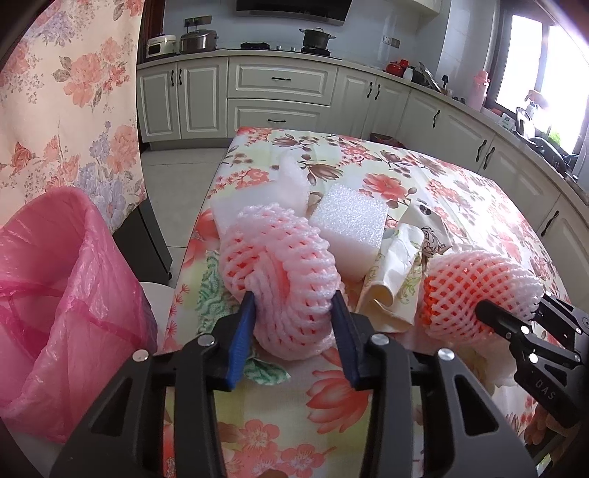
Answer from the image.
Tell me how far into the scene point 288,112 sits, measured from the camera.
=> Close to 143.7 cm.
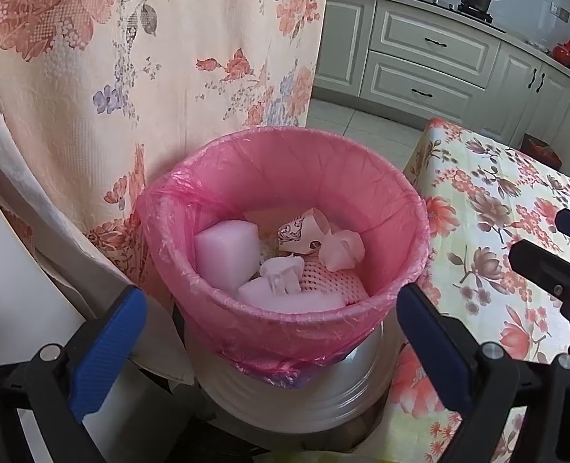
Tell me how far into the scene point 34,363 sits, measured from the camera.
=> Close to 5.7 cm.
